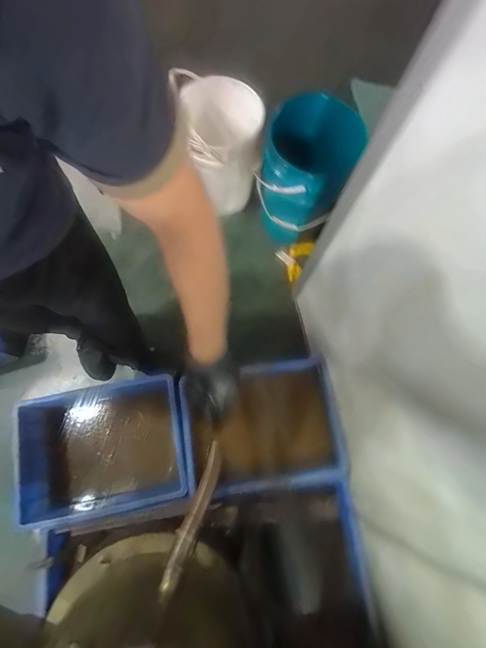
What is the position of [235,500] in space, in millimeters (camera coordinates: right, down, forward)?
(-24, 565, 1073)

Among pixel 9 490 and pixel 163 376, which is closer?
pixel 163 376

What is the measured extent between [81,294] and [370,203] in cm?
90.0

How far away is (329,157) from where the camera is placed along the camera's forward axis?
980 millimetres

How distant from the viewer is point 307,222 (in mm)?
1181

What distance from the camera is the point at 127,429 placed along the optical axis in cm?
122.4

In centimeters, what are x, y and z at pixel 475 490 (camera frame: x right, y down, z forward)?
(35.7, 25.6, 51.5)

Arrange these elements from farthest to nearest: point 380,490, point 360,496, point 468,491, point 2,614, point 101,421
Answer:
1. point 101,421
2. point 360,496
3. point 380,490
4. point 2,614
5. point 468,491

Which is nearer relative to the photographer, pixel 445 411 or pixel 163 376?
pixel 445 411

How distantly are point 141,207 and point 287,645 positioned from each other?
103.1cm

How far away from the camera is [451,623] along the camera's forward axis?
642 mm

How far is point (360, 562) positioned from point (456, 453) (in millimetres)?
621

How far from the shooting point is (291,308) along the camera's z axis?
1383mm

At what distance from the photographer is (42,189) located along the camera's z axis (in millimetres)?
525

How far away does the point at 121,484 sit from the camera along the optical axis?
1.10 metres

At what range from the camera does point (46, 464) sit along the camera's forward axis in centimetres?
107.2

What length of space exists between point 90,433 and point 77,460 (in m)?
0.10

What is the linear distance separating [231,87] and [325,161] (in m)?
0.47

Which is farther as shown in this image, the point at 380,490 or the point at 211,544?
the point at 211,544

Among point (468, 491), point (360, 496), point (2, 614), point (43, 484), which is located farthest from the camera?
point (43, 484)

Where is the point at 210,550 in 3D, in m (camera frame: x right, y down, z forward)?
(-0.092, 0.640, 0.946)

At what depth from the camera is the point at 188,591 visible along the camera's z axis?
80.1 centimetres

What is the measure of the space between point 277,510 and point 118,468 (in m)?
0.55
